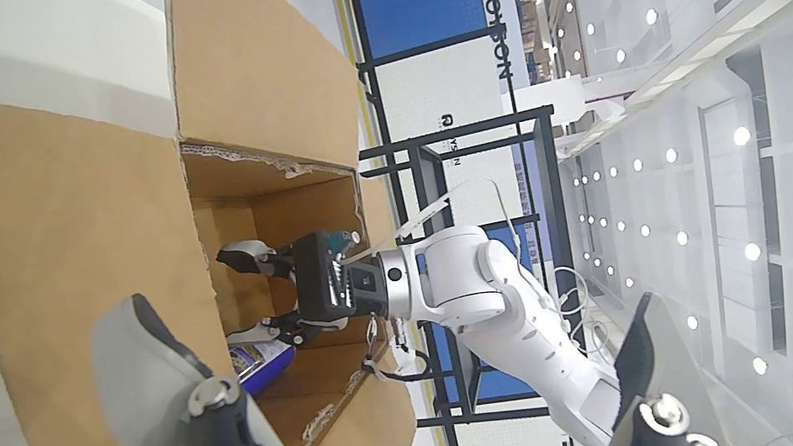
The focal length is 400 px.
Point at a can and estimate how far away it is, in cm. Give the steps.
Location: (262, 366)
Edges: (262, 342), (265, 389)
Size in pixels = sqrt((265 - 262)^2 + (389 - 342)^2) = 47 px
True size: about 4.8 cm
Distance from the camera = focal length * true size / size in pixels = 400 * 4.8 / 47 = 40.9 cm
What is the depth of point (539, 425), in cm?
332.9
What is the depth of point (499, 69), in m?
3.017
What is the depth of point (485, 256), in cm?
41.5
